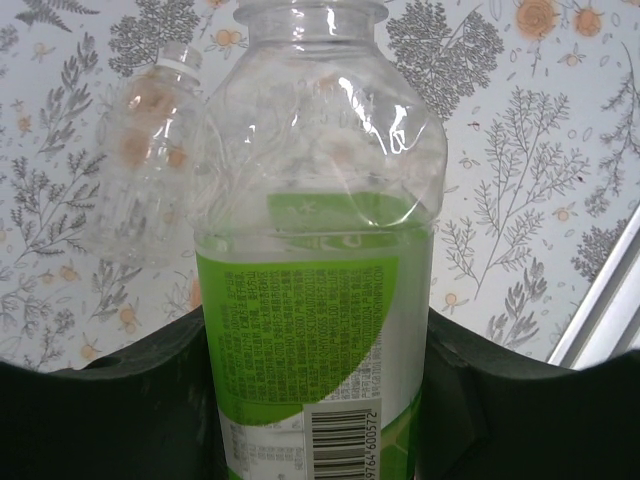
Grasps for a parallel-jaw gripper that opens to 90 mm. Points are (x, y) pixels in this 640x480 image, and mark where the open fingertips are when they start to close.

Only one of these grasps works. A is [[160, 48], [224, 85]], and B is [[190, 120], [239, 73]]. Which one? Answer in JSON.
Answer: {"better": "A", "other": "slips"}

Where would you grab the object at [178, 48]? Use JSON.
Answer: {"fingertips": [[166, 95], [213, 46]]}

